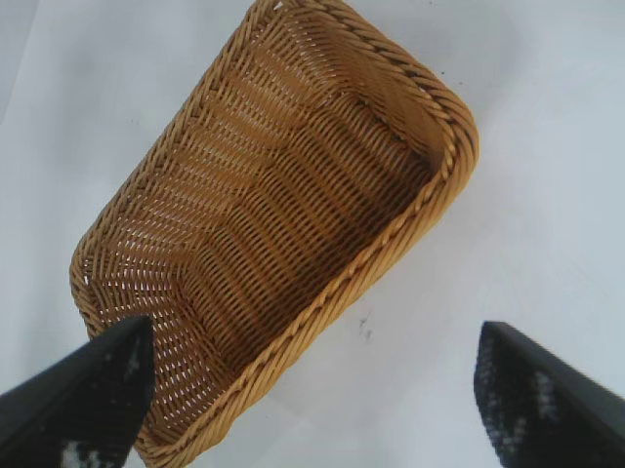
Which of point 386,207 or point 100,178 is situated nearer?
point 386,207

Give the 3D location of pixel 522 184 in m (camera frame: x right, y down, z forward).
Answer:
(0.123, -0.022, 0.299)

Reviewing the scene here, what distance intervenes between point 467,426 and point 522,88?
0.205m

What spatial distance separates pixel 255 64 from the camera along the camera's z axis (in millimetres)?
339

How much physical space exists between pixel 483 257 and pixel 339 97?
15.6cm

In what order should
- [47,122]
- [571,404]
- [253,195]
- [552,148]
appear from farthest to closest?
[47,122]
[253,195]
[552,148]
[571,404]

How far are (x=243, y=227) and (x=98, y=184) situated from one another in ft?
0.671

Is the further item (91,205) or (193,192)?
(91,205)

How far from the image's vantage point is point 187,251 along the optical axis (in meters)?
0.412

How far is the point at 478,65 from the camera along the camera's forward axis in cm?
32.7

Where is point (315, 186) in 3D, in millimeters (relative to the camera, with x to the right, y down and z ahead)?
(0, -26, 368)

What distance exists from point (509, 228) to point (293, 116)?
0.174m

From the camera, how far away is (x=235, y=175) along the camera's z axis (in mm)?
387

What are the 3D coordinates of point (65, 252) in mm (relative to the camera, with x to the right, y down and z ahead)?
(-257, 31, 521)

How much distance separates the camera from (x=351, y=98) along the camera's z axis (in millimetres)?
364

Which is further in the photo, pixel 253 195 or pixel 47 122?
pixel 47 122

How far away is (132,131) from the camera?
49.9cm

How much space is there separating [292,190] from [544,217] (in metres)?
0.175

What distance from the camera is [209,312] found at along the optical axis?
40.0cm

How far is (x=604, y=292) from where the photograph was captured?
26.8 cm

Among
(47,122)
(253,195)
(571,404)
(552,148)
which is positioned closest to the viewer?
(571,404)

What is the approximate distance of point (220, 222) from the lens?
405 mm

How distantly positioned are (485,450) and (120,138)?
1.394 feet
